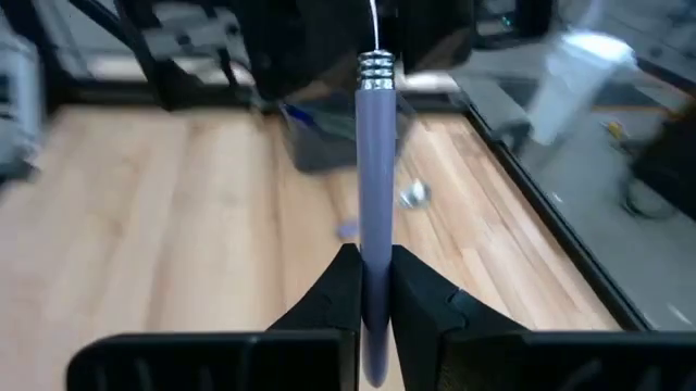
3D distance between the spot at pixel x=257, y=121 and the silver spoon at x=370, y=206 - 23.5 inches
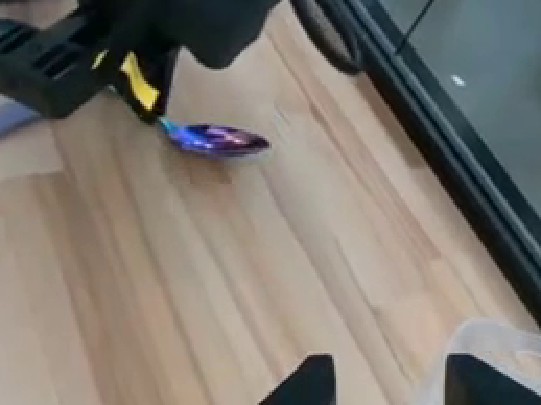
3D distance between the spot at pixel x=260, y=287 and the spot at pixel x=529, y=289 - 7.3 inches
